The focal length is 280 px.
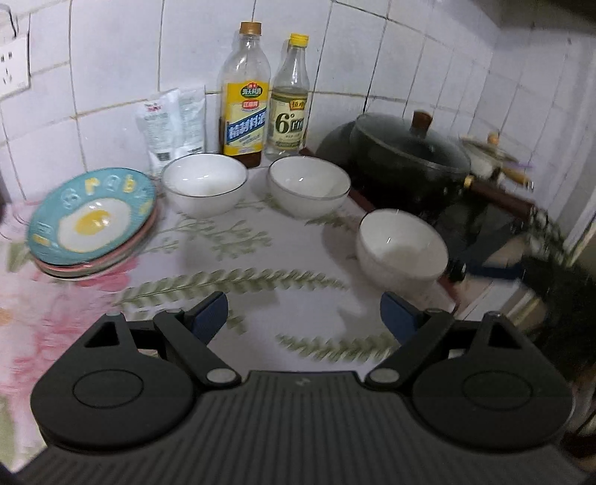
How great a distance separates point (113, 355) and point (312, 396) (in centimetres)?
5.5

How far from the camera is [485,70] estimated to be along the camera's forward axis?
2.424 feet

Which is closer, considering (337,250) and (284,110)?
(337,250)

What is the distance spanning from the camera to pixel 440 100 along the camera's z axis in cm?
73.1

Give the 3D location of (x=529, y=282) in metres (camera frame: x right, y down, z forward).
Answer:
(0.207, 0.046, 0.185)

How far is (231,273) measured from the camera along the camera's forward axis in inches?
12.33

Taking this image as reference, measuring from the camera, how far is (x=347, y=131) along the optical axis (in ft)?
2.104

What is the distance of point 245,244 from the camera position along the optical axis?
1.155 ft

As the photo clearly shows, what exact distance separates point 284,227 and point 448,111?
2.527 ft

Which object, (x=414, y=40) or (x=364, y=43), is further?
(x=414, y=40)

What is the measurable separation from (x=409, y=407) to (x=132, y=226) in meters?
0.349

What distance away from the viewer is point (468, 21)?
0.550 metres

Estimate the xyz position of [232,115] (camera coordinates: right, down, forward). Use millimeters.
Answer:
(-111, -188, 415)

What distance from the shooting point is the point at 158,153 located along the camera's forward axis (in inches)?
15.65

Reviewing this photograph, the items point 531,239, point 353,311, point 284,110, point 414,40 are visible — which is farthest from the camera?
point 531,239

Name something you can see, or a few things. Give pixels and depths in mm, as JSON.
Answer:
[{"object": "stove", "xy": [478, 227], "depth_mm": 583}, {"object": "plates", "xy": [93, 221], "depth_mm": 299}, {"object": "white packet", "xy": [168, 126], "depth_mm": 388}, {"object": "black lidded pot", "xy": [405, 157], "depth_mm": 419}]

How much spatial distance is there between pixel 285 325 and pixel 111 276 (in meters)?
0.213

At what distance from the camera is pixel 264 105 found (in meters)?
0.433
